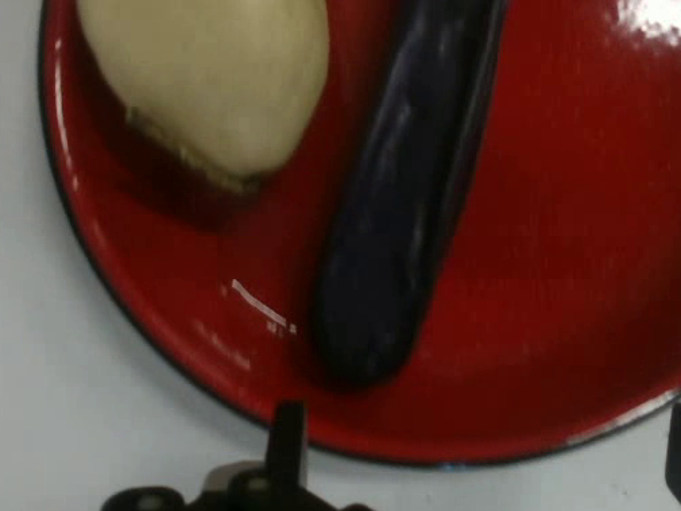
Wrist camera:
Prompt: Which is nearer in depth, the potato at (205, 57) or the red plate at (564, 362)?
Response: The potato.

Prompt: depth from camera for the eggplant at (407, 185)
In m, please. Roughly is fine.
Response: Approx. 0.24 m.

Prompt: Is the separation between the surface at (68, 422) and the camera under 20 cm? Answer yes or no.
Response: No.

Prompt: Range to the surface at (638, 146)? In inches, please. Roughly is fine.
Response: Approx. 10 in.

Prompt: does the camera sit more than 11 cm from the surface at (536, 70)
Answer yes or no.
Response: Yes.

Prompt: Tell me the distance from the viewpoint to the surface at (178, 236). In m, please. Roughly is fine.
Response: Approx. 0.27 m.

